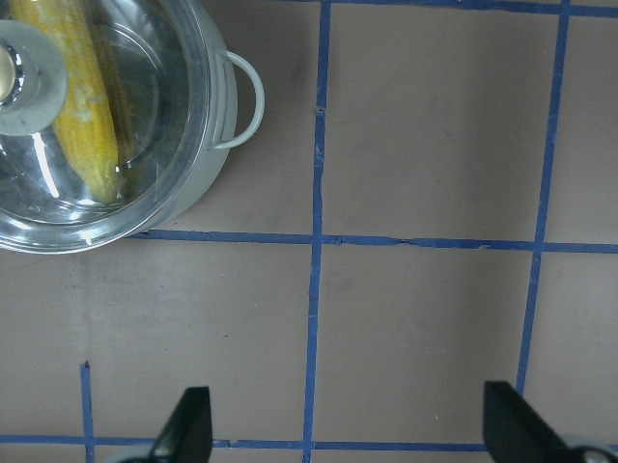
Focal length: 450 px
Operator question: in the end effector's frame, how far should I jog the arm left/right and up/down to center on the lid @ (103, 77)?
18.7cm to the left / 16.8cm up
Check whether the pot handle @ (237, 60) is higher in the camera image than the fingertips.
yes
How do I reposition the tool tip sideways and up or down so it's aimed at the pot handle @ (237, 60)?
6.6cm to the left / 16.7cm up
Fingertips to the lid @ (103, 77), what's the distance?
34.2cm
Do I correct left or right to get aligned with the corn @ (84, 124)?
left
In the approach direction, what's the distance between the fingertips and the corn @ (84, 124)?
20.9cm
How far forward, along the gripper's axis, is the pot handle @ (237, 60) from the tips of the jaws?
17.8cm
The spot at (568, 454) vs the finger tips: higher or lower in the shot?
lower
